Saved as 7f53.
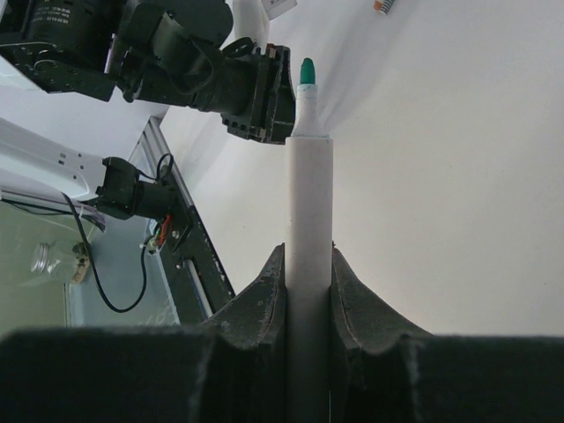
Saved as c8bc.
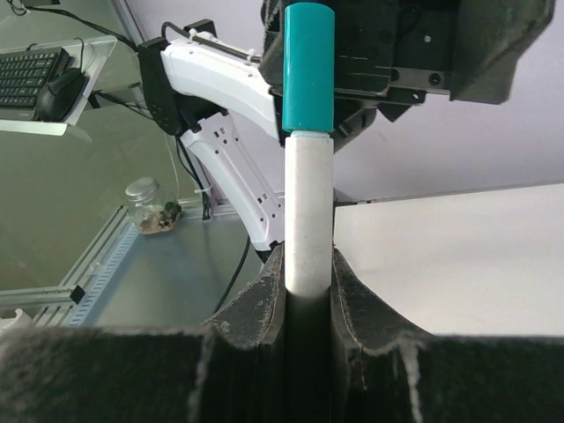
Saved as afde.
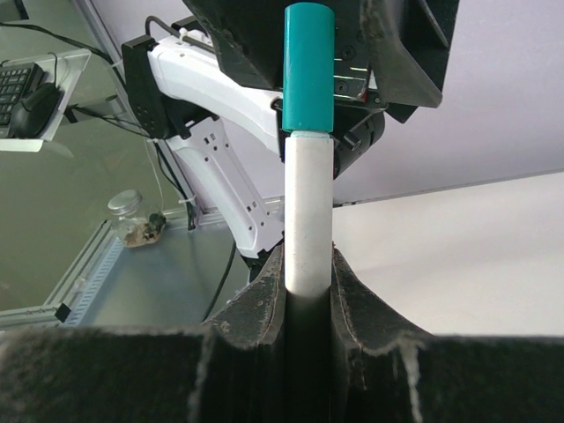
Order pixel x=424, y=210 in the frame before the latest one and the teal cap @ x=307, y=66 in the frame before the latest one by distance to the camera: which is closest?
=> the teal cap @ x=307, y=66 in the frame before the latest one
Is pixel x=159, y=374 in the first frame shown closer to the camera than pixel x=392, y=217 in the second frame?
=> yes
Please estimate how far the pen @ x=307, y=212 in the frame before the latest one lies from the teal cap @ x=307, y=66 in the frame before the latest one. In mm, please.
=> approx. 35 millimeters
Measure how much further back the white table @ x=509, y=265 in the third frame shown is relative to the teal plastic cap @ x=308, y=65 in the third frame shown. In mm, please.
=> approx. 483 millimeters
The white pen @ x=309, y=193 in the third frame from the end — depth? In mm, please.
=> approx. 95 millimeters
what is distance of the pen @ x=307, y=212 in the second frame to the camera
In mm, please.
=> approx. 95 millimeters
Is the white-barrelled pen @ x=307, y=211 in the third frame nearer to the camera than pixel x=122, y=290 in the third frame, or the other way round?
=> the white-barrelled pen @ x=307, y=211 in the third frame
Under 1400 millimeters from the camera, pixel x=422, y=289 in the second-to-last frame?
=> yes
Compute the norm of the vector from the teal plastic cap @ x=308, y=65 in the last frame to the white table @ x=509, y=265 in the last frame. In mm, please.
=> approx. 613 millimeters
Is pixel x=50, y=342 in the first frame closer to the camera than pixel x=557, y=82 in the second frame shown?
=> yes
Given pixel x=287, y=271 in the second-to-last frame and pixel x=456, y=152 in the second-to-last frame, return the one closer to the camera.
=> pixel x=287, y=271 in the second-to-last frame
